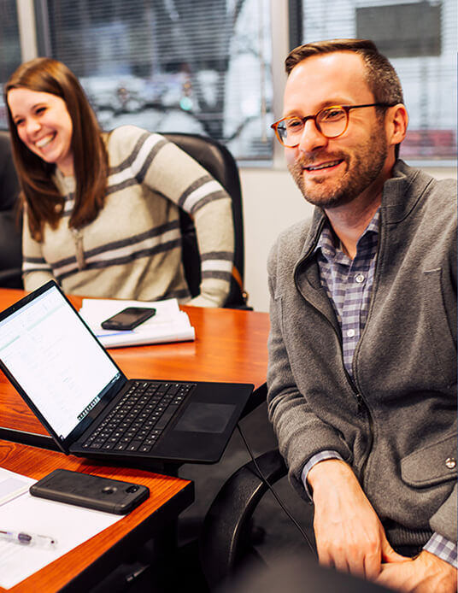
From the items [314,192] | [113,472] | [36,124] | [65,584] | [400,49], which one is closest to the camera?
[65,584]

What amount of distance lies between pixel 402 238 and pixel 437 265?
9 centimetres

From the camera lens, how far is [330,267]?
1.14 meters

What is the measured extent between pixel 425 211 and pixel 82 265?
4.14 feet

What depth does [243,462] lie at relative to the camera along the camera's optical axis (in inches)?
86.3

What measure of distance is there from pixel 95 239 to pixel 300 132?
101 cm

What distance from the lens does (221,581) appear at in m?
0.90

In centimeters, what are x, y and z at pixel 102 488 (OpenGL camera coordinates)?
(-17, -26, -87)

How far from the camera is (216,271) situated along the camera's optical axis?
72.0 inches

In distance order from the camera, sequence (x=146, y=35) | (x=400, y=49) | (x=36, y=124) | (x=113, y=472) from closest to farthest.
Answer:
(x=113, y=472)
(x=36, y=124)
(x=400, y=49)
(x=146, y=35)

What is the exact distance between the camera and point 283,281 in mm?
1159

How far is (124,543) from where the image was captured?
773 mm

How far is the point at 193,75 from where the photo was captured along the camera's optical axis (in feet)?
10.3

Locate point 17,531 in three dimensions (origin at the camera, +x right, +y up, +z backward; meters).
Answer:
(-0.26, -0.29, -0.79)

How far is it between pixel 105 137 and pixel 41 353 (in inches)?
47.6

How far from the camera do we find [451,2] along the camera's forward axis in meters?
2.50

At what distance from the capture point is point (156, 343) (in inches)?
57.7

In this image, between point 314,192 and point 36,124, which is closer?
point 314,192

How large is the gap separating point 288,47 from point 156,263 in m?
1.45

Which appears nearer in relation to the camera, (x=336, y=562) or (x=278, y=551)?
(x=336, y=562)

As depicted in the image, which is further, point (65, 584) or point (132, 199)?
point (132, 199)

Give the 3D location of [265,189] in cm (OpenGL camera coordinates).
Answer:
(17, 51, -302)

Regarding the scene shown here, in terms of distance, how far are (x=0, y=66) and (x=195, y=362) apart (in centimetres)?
302
